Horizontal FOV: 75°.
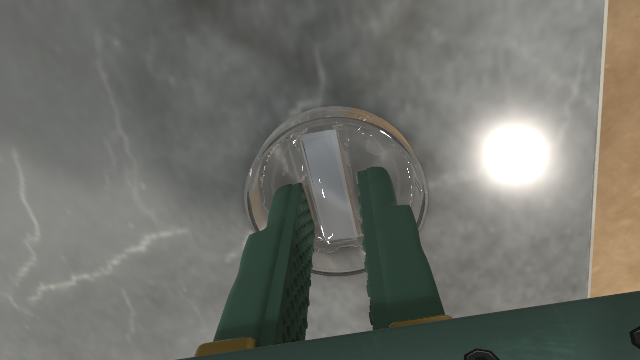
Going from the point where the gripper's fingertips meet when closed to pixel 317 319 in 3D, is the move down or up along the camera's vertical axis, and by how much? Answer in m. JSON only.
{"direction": "down", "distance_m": 0.054}

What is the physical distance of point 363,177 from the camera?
14.0 centimetres

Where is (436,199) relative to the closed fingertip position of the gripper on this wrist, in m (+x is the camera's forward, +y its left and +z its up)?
(0.003, -0.038, 0.000)

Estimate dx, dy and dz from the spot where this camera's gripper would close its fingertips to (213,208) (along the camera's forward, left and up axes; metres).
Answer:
(0.008, 0.047, -0.004)

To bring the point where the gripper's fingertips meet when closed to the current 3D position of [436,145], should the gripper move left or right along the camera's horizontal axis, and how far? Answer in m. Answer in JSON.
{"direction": "right", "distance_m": 0.035}

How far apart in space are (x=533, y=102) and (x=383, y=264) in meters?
0.083

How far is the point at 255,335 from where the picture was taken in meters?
0.086

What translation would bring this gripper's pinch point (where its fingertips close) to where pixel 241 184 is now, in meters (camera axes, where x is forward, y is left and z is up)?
(0.003, 0.035, 0.005)

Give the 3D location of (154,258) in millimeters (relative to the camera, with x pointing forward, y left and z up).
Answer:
(172, 68, -32)

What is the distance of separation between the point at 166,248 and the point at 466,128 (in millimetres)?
124

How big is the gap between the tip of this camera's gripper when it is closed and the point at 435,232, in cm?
4.2

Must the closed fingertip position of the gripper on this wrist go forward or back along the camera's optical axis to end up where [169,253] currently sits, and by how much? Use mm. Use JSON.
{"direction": "forward", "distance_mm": 19}

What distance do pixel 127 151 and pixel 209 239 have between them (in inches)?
1.79

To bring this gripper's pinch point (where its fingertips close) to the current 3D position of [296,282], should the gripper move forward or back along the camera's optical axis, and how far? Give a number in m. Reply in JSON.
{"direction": "back", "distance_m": 0.043}

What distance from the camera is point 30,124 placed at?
148 millimetres

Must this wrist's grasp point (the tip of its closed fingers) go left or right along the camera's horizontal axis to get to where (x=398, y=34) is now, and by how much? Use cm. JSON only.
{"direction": "right", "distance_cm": 1.9}

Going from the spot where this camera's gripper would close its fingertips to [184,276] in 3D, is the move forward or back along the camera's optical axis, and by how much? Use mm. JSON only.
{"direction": "forward", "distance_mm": 24}

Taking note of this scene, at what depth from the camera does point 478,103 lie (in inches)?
5.46

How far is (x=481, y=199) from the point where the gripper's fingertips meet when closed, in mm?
54

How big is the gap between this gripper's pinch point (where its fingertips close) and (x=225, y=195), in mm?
42
